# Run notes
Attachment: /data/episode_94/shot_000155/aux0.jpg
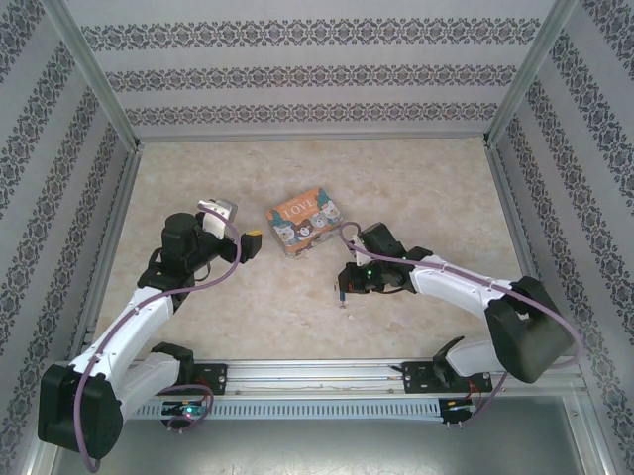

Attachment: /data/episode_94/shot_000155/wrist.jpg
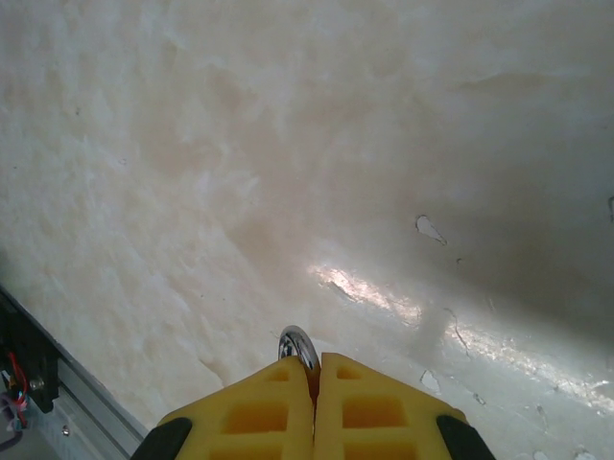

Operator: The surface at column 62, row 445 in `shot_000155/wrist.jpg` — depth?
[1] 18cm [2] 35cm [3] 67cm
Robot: 2
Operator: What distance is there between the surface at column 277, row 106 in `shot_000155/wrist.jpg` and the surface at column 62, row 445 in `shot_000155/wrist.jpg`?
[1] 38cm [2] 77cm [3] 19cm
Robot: 1
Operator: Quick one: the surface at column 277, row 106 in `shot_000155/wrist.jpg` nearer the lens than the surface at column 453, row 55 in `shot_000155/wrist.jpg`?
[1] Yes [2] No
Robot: 2
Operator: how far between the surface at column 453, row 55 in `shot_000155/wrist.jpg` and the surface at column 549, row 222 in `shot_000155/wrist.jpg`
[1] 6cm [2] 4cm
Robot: 1
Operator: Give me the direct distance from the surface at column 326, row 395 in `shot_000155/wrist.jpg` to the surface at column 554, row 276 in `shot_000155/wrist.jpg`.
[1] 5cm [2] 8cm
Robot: 2
